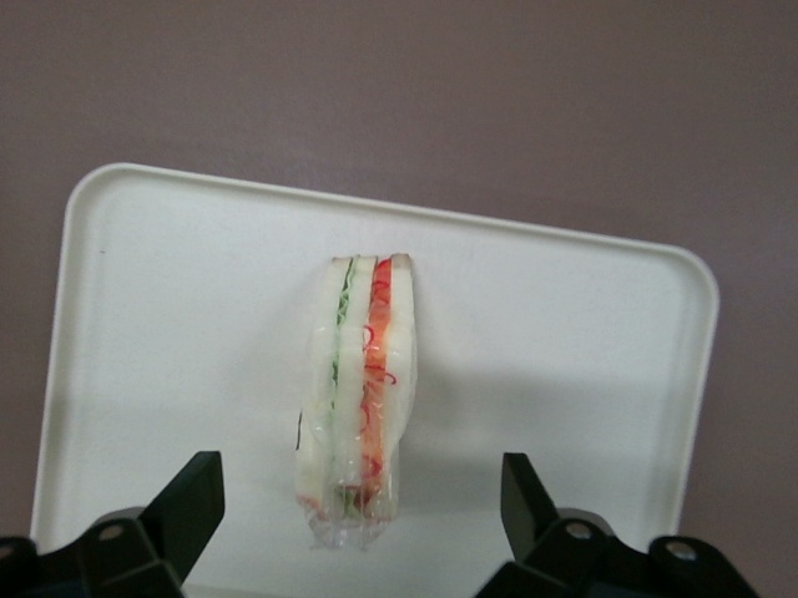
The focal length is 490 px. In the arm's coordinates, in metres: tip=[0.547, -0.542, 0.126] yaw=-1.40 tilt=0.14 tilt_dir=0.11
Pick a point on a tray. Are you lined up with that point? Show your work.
Tray: pixel (162, 312)
Going straight down, the gripper lands at: (373, 420)
Offset right in the image ≈ -0.128 m
Offset up in the image ≈ 0.046 m
Image right, in the arm's axes = (cos(yaw), sin(yaw)) = (cos(-1.40), sin(-1.40)) = (0.170, -0.985)
Image up, in the arm's axes = (-sin(yaw), cos(yaw)) = (0.985, 0.170)
Move = offset right × image right + offset up × image up = -0.128 × (0.170, -0.985) + 0.046 × (0.985, 0.170) = (0.024, 0.134) m
Target = tip + move = (0.547, -0.542) + (0.024, 0.134) = (0.571, -0.408) m
Distance to move = √(0.024² + 0.134²) = 0.136 m
Lined up (within 0.02 m)? 0.136 ≥ 0.02, so no
